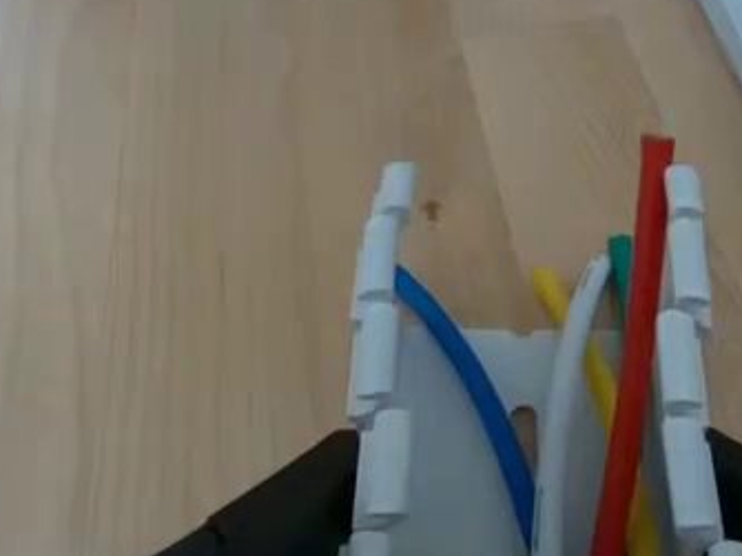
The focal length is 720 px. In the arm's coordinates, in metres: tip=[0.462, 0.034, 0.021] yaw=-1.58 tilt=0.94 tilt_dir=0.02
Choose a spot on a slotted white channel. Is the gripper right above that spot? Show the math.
Slotted white channel: pixel (386, 486)
Going straight down, the gripper lands at: (532, 491)
Error right in the picture ≈ -0.020 m
Error up in the picture ≈ -0.012 m
Picture right, in the arm's axes = (cos(yaw), sin(yaw)) = (cos(-1.58), sin(-1.58)) = (-0.009, -1.000)
Picture up, in the arm's axes = (-sin(yaw), cos(yaw)) = (1.000, -0.009)
Move = error right × picture right + error up × picture up = -0.020 × (-0.009, -1.000) + (-0.012) × (1.000, -0.009) = (-0.012, 0.020) m
Target = tip + move = (0.462, 0.034) + (-0.012, 0.020) = (0.450, 0.054) m
Length of the move = √((-0.012)² + 0.020²) = 0.023 m
Lined up (within 0.02 m)? 0.023 ≥ 0.02, so no
